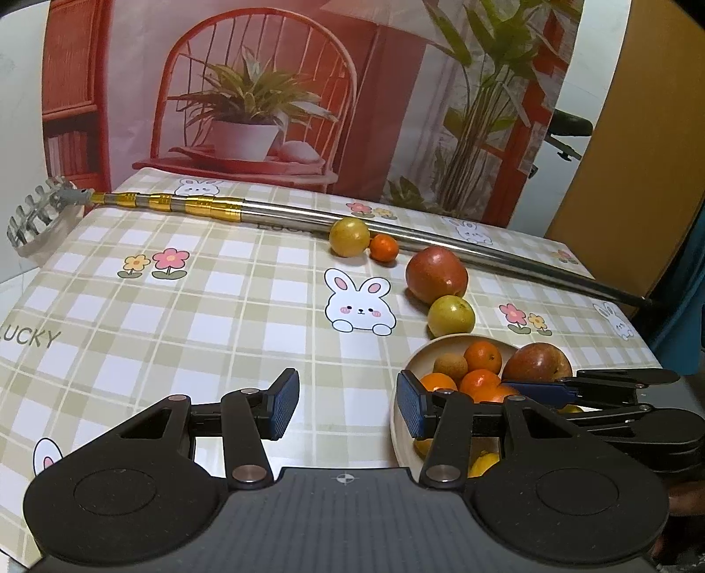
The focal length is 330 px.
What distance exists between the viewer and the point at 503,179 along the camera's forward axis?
75.2 cm

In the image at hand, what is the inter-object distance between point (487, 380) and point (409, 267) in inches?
5.86

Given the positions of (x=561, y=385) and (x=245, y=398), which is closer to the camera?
(x=245, y=398)

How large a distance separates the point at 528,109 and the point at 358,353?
0.76 meters

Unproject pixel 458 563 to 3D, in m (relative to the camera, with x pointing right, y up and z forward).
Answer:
(0.017, -0.041, 0.036)

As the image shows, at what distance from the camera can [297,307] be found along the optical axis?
0.31 meters

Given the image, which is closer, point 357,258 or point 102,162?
point 357,258

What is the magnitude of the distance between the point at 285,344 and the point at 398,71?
0.60 m

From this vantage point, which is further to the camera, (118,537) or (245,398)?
(245,398)

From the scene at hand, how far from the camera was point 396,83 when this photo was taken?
575 millimetres

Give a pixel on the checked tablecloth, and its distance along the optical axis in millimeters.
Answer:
(176, 318), 266 millimeters

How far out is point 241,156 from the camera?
2.077 feet

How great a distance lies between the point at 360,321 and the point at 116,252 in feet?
0.93

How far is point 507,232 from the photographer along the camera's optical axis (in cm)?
61.6

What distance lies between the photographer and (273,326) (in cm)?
28.7

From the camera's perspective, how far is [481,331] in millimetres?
346

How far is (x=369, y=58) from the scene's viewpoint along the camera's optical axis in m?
0.53

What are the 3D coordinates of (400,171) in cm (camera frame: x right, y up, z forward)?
(12.7, 29.5, 72.1)
